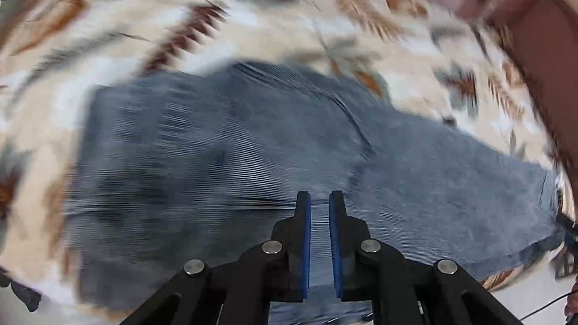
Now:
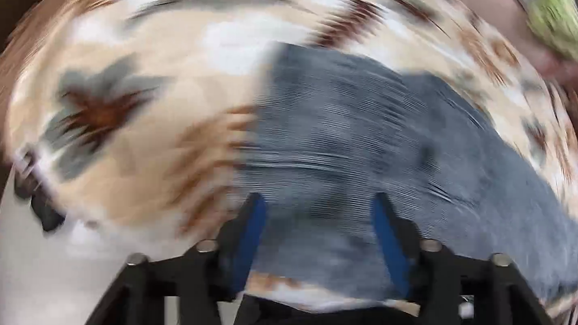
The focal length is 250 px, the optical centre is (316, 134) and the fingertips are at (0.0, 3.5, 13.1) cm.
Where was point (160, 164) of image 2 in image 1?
[37, 225]
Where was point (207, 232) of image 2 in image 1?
[75, 278]
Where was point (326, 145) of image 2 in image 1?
[105, 184]
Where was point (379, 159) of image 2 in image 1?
[149, 186]
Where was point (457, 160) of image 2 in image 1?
[294, 153]
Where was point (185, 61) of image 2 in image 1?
[43, 129]
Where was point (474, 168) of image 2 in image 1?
[335, 154]
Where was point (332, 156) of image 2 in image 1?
[105, 195]
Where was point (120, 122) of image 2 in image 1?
[11, 195]
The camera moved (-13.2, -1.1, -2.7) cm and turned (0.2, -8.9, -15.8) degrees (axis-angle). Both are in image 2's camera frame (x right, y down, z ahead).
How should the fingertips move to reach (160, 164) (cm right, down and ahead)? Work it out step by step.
In image 1: (37, 225)
Lens distortion: too large to triangulate
Estimated depth ~ 16.9 cm
Right of the camera ~ -12.4 cm
Down from the camera ~ 2.3 cm
From the fingertips = (right, down, depth) - fingertips = (-12.4, 2.3, 16.9) - (0.0, 3.5, 13.1) = (-12.4, -1.2, 3.8) cm
Between the fingers? no
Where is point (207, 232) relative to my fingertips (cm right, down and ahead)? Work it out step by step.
In image 1: (75, 278)
Lens distortion: too large to triangulate
Estimated depth ~ 16.7 cm
Right of the camera ~ -8.4 cm
Down from the camera ~ 7.5 cm
From the fingertips = (right, down, depth) - fingertips = (-8.4, 7.5, 16.7) - (0.0, 3.5, 13.1) = (-8.4, 4.0, 3.6) cm
Between the fingers? no
